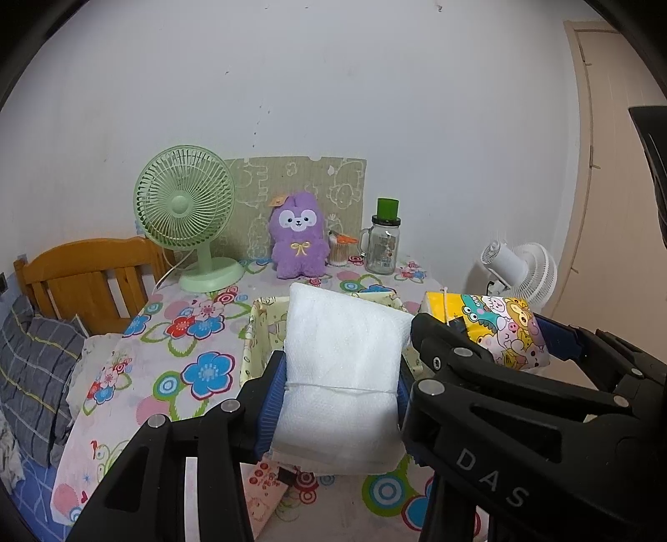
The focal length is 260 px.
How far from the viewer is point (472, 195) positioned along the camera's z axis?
0.732m

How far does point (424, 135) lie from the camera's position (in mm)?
617

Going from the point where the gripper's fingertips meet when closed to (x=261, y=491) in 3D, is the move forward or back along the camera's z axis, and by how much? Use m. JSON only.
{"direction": "forward", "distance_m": 0.053}

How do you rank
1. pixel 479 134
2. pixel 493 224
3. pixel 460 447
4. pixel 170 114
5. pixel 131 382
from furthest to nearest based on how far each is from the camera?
1. pixel 493 224
2. pixel 479 134
3. pixel 170 114
4. pixel 131 382
5. pixel 460 447

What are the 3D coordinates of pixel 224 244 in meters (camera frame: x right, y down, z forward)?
(-0.317, -0.131, 0.670)

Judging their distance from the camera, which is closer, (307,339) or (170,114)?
(307,339)

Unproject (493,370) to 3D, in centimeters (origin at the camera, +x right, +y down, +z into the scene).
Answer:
(4.9, 2.5, 6.6)

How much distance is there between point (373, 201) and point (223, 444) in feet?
2.354

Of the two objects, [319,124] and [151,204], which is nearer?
[151,204]

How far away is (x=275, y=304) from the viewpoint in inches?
12.94

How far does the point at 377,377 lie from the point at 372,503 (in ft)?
0.636

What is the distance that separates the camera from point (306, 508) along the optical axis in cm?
17.9

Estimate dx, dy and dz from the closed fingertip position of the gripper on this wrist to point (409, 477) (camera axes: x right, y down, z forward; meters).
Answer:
(0.077, 0.160, 0.079)

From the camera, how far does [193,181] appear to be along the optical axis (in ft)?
1.270

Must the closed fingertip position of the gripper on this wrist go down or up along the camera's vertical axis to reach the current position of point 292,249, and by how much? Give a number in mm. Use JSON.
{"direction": "up", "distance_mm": 129}

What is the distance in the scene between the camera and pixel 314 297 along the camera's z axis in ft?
0.402

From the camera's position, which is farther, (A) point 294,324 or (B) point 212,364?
(B) point 212,364

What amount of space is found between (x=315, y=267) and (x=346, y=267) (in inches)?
4.12

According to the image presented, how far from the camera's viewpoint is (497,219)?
2.594 feet

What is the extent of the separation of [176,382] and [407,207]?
717mm

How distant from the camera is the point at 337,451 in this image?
0.086 metres

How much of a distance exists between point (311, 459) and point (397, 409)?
4.1 centimetres

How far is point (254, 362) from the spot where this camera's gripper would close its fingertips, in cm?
14.8

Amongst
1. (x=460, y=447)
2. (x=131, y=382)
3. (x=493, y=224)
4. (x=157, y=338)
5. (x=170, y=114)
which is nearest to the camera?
(x=460, y=447)

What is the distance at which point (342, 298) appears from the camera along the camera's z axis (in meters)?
0.124

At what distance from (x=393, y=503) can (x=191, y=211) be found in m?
0.532

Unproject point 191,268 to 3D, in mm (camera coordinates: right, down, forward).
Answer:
(-371, -59, 585)
